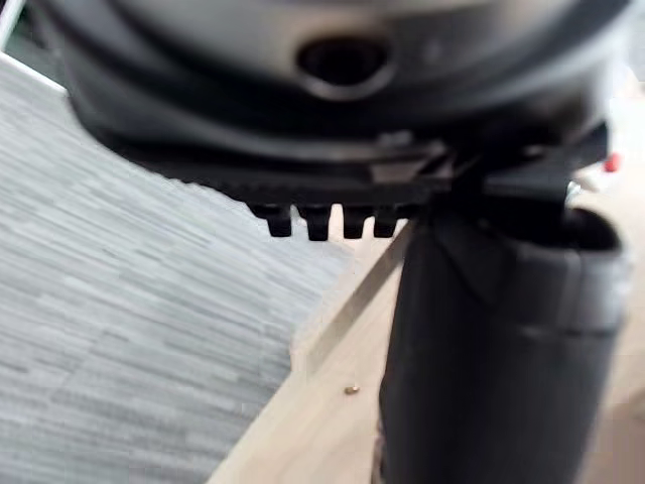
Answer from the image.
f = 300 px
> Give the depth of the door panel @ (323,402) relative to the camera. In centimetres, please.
approx. 23.6 centimetres
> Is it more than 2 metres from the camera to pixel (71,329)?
no
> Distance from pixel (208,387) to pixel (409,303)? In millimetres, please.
approx. 935 millimetres
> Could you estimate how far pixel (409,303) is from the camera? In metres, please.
approx. 0.063 metres
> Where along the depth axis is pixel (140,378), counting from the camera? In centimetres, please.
approx. 75.6 centimetres
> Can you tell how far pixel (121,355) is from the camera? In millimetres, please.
approx. 776 millimetres
